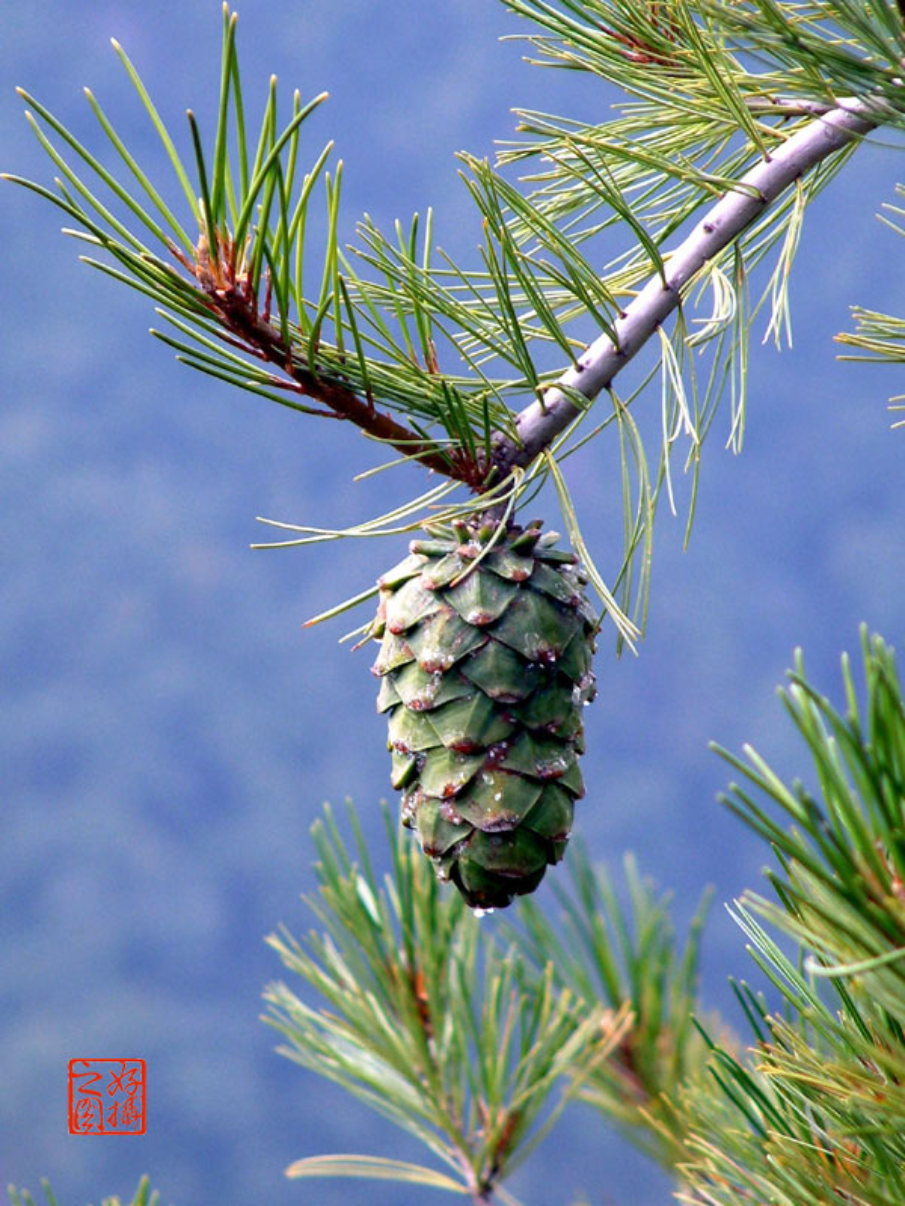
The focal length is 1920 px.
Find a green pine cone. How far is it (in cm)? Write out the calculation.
Pixel: (486, 703)
Endpoints: (480, 528), (492, 908)
Span in pixels = √((492 - 480)² + (908 - 528)²) = 380 px
Real span ≈ 10.4 cm
Distance = focal length × real span / span in pixels = 1920 × 10.4 / 380 = 52.5 cm
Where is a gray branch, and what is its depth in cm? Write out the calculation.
Pixel: (681, 275)
Endpoints: (496, 465), (855, 100)
Span in pixels = √((855 - 496)² + (465 - 100)²) = 512 px
Real span ≈ 14.3 cm
Distance = focal length × real span / span in pixels = 1920 × 14.3 / 512 = 53.6 cm
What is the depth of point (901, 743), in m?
0.380
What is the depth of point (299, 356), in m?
0.500
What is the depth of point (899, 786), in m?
0.381
